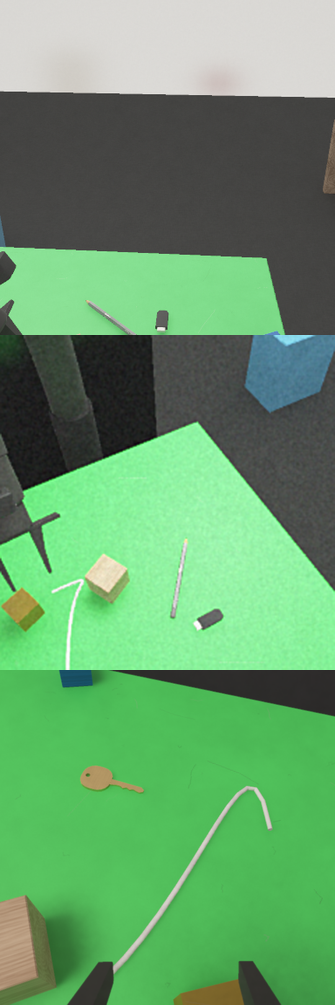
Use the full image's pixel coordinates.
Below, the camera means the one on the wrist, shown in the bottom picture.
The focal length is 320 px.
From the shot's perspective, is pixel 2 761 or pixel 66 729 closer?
pixel 2 761

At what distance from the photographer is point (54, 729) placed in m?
0.319

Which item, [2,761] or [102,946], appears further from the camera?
[2,761]

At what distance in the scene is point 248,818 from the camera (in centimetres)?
28.5

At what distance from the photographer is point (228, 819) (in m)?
0.282

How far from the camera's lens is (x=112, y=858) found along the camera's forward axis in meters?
0.254

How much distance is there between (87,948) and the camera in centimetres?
21.8

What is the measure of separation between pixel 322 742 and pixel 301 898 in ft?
0.626

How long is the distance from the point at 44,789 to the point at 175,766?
4.67 inches

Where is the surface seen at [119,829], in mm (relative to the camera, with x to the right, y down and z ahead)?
(-39, -7, 268)

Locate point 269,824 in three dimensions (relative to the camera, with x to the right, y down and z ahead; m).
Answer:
(0.089, -0.011, 0.279)

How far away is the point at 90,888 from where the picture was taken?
0.240 meters

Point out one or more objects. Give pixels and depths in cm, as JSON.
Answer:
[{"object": "cube", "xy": [3, 953], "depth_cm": 17.0}, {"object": "key", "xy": [104, 780], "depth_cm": 28.9}]

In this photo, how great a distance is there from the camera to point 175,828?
273 mm

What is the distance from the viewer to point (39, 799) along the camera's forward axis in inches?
10.87

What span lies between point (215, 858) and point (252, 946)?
73mm

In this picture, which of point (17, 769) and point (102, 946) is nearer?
point (102, 946)

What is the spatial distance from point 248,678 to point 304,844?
0.434 m
